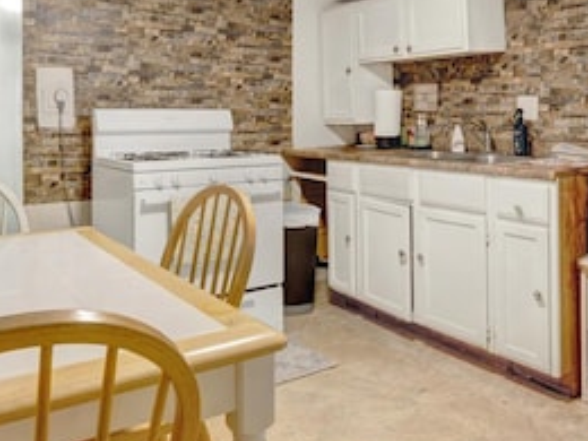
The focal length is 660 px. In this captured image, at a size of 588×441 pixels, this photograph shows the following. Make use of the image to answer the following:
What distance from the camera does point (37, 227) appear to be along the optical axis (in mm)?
3939

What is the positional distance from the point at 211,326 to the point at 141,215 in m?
2.08

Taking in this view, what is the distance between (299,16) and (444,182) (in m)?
1.96

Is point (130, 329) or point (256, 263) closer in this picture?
point (130, 329)

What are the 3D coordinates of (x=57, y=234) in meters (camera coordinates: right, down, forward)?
(-0.74, 0.03, 2.18)

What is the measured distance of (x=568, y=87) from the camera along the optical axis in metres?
3.25

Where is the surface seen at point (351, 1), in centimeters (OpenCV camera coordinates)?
(41, -155, 448)

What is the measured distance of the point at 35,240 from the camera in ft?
6.84

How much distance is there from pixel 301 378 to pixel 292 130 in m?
2.07

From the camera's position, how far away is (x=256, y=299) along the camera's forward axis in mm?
3484

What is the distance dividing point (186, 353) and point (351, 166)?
2736mm

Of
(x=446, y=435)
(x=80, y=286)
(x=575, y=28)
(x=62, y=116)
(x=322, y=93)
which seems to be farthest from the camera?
(x=322, y=93)

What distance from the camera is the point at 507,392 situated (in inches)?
111

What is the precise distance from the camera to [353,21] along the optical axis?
4.27 meters

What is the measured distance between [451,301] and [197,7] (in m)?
2.39

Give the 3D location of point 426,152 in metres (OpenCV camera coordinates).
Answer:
(0.81, -0.43, 4.00)

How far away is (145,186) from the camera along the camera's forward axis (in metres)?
3.25

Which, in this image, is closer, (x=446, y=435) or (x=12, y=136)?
(x=446, y=435)

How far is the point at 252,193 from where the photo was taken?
139 inches

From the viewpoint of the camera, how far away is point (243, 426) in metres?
1.21

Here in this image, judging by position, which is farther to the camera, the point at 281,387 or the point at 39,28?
the point at 39,28

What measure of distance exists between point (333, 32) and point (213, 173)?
168cm

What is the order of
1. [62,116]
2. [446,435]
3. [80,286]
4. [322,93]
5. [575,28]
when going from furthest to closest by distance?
1. [322,93]
2. [62,116]
3. [575,28]
4. [446,435]
5. [80,286]
